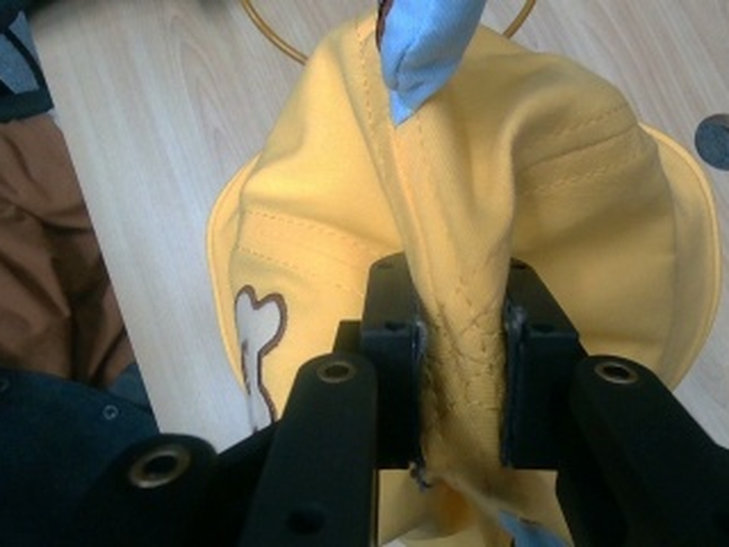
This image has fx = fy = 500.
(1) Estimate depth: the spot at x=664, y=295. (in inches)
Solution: 5.3
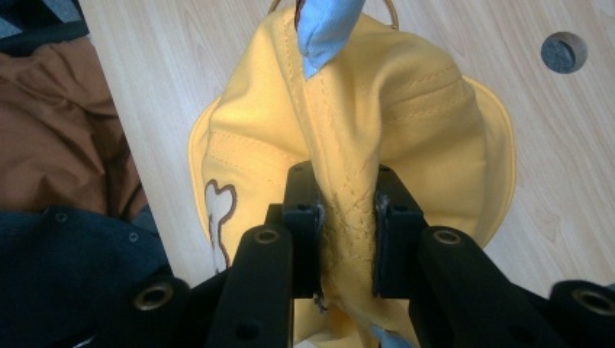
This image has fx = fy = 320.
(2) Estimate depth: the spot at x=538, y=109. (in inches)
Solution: 14.0
